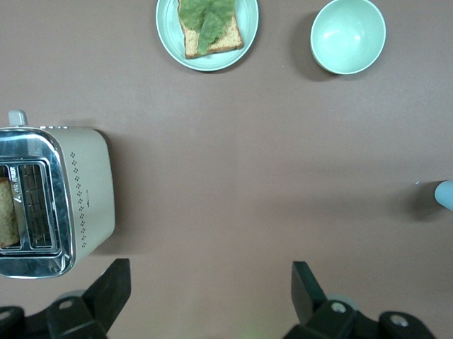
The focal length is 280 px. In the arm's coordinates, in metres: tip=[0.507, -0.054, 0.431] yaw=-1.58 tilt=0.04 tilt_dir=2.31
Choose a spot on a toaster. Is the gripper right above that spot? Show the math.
Toaster: at (57, 201)
Going straight down, the gripper lands at: (230, 177)
Offset right in the picture ~ -0.271 m
Offset up in the picture ~ -0.010 m
Picture right, in the arm's axes = (cos(yaw), sin(yaw)) = (cos(-1.58), sin(-1.58)) = (-0.009, -1.000)
Picture up, in the arm's axes = (-sin(yaw), cos(yaw)) = (1.000, -0.009)
Move = offset right * picture right + offset up * picture up = -0.271 * (-0.009, -1.000) + (-0.010) * (1.000, -0.009) = (-0.008, 0.271) m
New position = tip + move = (0.507, -0.054) + (-0.008, 0.271) = (0.499, 0.217) m
Length of the move = sqrt((-0.008)**2 + 0.271**2) = 0.271 m
Lined up (within 0.02 m)? 0.271 >= 0.02, so no
